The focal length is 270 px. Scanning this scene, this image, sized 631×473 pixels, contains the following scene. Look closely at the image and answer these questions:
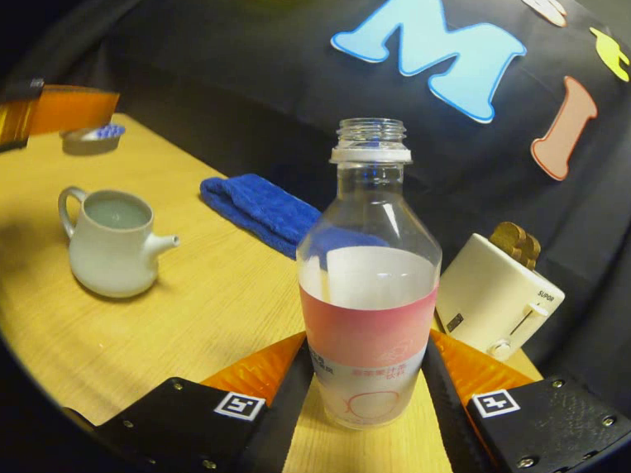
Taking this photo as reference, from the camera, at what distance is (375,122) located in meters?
0.081

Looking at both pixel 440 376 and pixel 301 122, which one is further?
pixel 301 122

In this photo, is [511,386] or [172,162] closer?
[511,386]

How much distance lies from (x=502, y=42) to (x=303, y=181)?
1.862ft

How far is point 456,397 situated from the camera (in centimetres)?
6.6

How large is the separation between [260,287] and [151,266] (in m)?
0.133

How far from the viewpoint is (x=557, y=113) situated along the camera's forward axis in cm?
33.2

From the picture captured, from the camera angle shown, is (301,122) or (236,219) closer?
(236,219)

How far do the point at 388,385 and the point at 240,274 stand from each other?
234 millimetres

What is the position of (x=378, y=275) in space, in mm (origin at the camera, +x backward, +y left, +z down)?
(-80, -19, 14)

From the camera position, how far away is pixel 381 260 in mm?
80

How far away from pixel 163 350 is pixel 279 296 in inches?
6.18

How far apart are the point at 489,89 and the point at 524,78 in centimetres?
12.0

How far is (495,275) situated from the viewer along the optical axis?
0.282 meters

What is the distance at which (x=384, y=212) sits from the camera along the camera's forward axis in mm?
86

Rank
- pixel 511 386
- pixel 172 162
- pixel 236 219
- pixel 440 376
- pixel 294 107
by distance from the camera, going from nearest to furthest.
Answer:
pixel 511 386, pixel 440 376, pixel 236 219, pixel 294 107, pixel 172 162

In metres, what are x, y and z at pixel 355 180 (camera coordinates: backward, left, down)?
(-0.087, -0.013, -0.022)

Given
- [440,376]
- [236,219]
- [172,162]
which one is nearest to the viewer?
[440,376]

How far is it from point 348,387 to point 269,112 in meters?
0.491

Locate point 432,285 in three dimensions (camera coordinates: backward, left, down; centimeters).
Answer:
(-8.6, -4.1, 2.1)

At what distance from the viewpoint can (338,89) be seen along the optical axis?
40.2cm

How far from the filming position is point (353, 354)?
88mm

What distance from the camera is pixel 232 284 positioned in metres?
0.274
